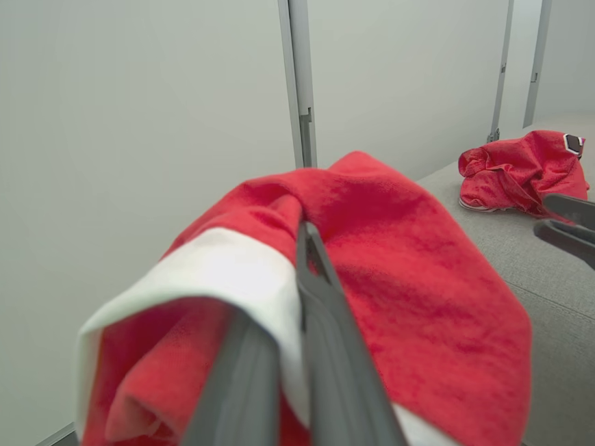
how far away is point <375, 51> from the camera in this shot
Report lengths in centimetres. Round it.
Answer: 84
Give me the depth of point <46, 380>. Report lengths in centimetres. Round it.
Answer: 55
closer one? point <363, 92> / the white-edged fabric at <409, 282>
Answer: white-edged fabric at <409, 282>
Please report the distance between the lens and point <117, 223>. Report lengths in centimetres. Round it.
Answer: 55
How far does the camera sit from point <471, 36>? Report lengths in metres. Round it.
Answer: 1.11
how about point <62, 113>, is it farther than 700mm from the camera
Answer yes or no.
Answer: No.
